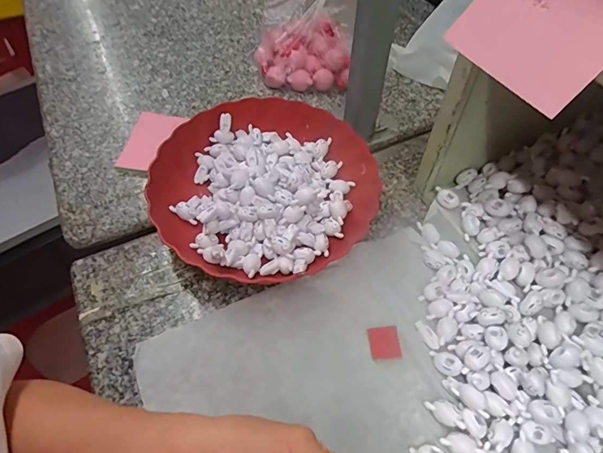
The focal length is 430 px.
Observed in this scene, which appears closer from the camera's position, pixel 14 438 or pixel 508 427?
pixel 14 438

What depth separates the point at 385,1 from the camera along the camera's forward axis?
1.332 ft

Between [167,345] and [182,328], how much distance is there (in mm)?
21

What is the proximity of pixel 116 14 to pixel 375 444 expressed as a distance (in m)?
0.781

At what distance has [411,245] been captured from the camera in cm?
46.1

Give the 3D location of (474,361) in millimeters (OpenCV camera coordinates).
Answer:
(150, 117, 376)

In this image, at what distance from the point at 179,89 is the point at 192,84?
0.066ft

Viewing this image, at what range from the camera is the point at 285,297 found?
0.432 metres

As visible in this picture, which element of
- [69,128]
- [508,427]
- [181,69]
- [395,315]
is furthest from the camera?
[181,69]

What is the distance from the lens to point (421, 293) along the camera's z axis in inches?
17.04

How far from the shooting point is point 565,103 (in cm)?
26.0

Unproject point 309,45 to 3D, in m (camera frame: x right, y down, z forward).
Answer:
(0.010, -0.250, 0.589)

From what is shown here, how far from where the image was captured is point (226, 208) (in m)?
0.449

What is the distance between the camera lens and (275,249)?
439 mm

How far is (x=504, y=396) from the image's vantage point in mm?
368

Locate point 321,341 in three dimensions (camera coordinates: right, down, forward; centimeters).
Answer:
(1.8, 10.8, 40.3)

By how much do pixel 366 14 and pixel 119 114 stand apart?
1.198ft

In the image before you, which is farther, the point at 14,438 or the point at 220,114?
the point at 220,114

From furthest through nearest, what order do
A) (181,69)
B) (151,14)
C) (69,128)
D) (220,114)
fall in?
(151,14), (181,69), (69,128), (220,114)

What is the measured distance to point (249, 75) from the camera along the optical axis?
641 mm

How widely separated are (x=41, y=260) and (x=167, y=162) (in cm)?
29.4

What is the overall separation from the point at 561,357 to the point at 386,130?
0.332 meters

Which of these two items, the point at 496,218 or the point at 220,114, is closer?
the point at 496,218
